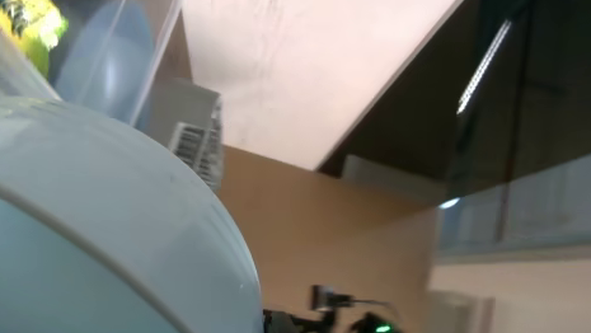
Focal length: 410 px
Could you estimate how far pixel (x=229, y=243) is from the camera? Maybe 9.1 centimetres.
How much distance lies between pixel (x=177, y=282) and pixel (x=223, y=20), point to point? Just about 64.9 centimetres.
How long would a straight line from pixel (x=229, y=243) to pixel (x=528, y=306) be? Around 220.3 centimetres, point to point.
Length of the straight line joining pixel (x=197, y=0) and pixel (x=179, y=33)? 7.9 centimetres or so.
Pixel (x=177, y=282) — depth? Roughly 6.3 centimetres.
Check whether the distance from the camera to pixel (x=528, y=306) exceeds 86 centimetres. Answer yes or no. yes
